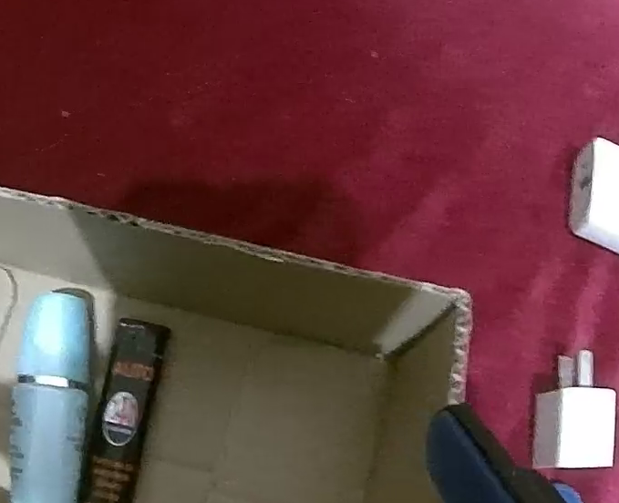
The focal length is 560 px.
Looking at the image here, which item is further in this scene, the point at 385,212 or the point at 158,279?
the point at 385,212

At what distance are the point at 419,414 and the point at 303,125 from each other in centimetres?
13.5

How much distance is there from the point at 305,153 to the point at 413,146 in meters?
0.048

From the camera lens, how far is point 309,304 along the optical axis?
17.0cm

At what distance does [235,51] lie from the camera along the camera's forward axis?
0.830 ft

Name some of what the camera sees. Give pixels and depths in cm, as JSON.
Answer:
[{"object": "box", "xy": [419, 335], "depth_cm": 17.7}]

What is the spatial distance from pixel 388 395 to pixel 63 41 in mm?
224

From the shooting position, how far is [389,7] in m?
0.273

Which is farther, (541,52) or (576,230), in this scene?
(541,52)

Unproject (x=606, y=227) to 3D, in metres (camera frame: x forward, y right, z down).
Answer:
(0.217, 0.129, -0.010)

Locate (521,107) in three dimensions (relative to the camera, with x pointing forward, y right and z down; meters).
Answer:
(0.257, 0.107, -0.070)

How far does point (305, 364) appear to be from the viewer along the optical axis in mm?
200

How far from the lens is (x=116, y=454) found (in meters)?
0.171

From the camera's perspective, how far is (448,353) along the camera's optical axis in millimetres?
148

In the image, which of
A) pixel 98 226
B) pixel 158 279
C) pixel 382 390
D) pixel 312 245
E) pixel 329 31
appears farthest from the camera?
pixel 329 31

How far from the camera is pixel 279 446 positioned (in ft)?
0.619

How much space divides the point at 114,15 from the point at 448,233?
0.195 m

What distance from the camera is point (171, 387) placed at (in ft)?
0.629
